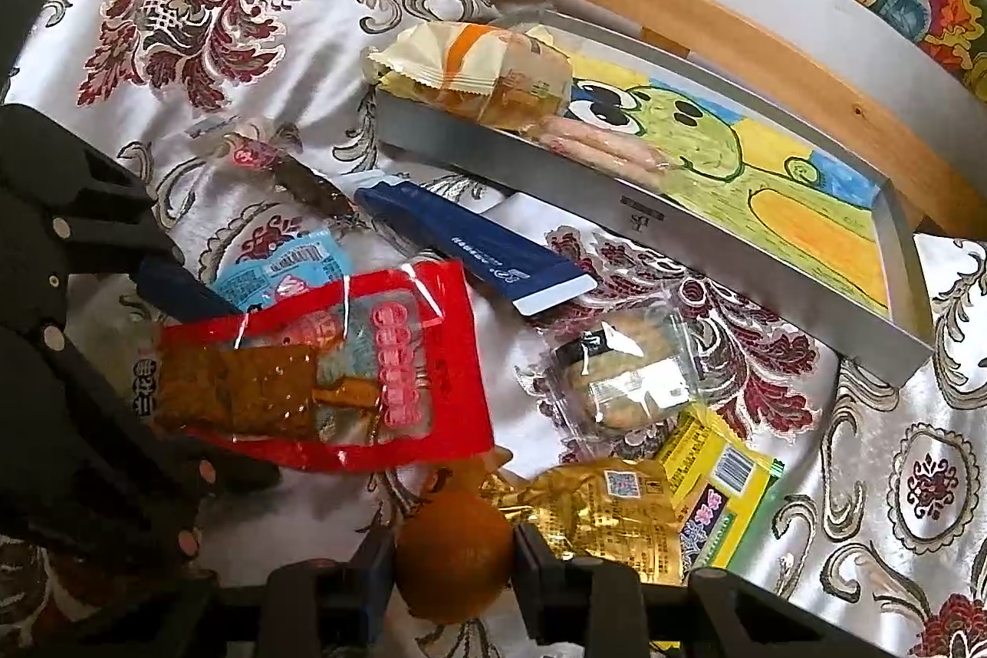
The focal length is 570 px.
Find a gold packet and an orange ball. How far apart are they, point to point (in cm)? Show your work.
Gold packet: pixel (609, 507), depth ≈ 20.7 cm
Orange ball: pixel (455, 548), depth ≈ 13.1 cm
Offset across the image ≈ 5.9 cm
Depth offset = 20.7 − 13.1 = 7.6 cm
Total distance = √(offset across the image² + depth offset²) = √(5.9² + 7.6²) = 9.6 cm
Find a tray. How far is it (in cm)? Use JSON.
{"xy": [771, 209], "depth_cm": 32.9}
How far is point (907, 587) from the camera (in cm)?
19.2
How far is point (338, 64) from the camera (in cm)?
30.5
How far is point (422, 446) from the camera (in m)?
0.20
